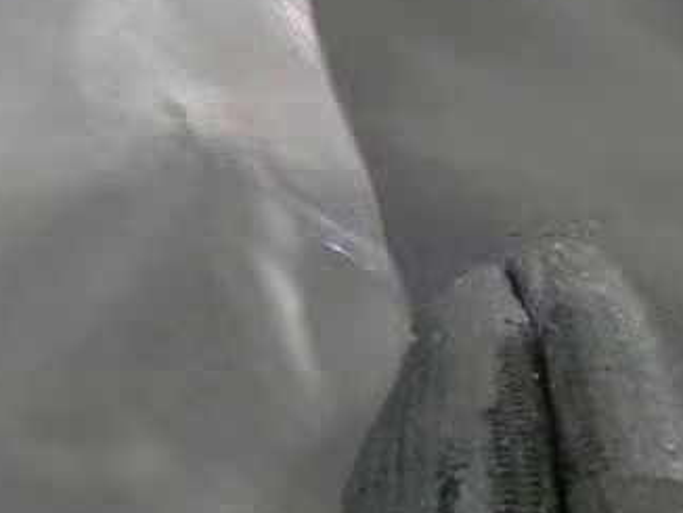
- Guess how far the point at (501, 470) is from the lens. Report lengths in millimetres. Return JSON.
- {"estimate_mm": 61}
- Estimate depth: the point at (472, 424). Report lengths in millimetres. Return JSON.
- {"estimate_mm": 65}
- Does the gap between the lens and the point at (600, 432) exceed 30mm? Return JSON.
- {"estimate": true}
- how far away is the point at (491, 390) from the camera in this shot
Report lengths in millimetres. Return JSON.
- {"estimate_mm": 68}
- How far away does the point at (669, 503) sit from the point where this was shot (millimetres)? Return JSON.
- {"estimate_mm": 60}
